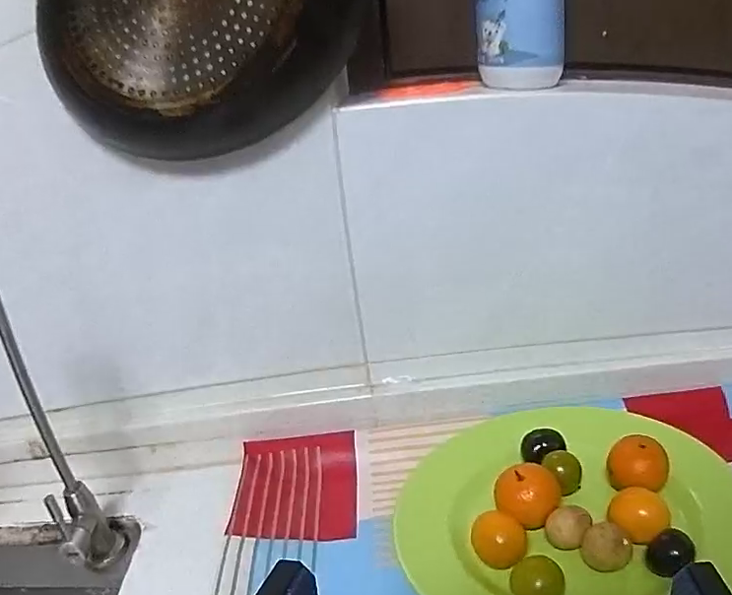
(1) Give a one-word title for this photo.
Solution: Kitchen
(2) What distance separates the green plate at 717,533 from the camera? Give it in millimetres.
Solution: 283 millimeters.
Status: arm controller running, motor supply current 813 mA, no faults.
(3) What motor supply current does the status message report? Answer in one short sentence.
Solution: The motor supply current is 813 mA.
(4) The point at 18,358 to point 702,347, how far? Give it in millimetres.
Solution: 494 millimeters.
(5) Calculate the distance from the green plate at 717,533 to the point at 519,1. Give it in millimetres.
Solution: 351 millimeters.
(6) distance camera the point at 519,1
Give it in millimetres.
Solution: 351 millimeters.
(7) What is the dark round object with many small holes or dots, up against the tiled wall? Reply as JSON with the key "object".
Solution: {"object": "pan"}
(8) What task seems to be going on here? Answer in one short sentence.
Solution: The gripper seems to be about to handle the small round fruits on the plate.
